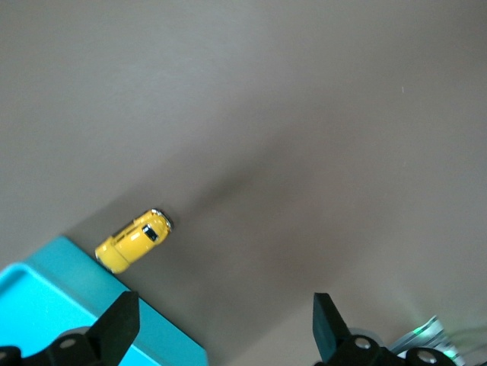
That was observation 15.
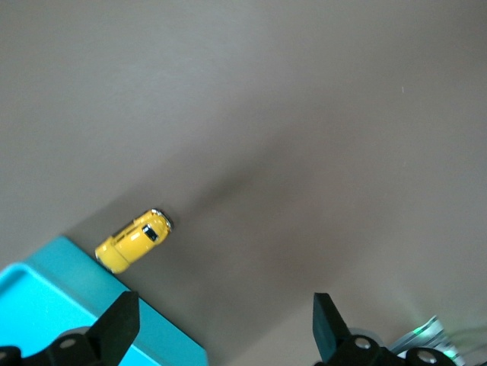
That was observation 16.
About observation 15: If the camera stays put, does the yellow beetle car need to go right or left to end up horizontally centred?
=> right
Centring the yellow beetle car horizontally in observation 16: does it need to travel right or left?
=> right
